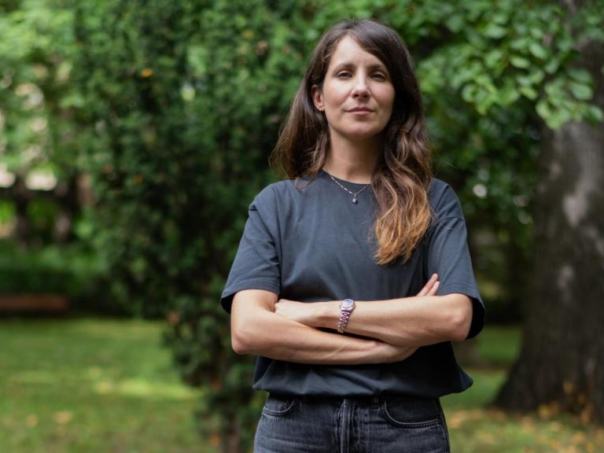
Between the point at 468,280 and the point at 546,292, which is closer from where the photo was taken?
the point at 468,280

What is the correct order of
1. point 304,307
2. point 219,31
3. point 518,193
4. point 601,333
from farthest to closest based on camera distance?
point 518,193 > point 601,333 > point 219,31 > point 304,307

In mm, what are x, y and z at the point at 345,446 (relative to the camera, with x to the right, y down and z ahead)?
(115, 580, 2430)

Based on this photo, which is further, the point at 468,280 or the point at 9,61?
the point at 9,61

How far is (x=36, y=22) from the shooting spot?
10.9 m

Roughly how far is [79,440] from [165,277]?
2462mm

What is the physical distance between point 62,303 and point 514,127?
51.1ft

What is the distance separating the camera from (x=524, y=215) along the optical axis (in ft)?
33.5

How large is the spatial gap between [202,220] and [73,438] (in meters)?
2.91

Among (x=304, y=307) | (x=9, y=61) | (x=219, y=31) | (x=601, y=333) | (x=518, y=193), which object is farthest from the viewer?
(x=9, y=61)

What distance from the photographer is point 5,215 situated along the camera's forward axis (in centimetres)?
2705

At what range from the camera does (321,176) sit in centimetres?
269

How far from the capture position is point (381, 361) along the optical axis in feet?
8.06

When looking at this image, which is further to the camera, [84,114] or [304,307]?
[84,114]

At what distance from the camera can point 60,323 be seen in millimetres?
21004

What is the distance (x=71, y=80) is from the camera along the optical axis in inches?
266

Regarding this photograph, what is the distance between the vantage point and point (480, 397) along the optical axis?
1030cm

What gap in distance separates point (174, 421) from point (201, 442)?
1.22 metres

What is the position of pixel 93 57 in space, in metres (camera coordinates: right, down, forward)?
(-1.34, -1.08, 5.94)

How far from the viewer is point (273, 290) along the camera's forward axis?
100 inches

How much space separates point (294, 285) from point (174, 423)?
642 cm

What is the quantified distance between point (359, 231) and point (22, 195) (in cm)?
2361

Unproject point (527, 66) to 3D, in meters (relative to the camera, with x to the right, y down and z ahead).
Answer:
(1.28, -0.91, 5.22)
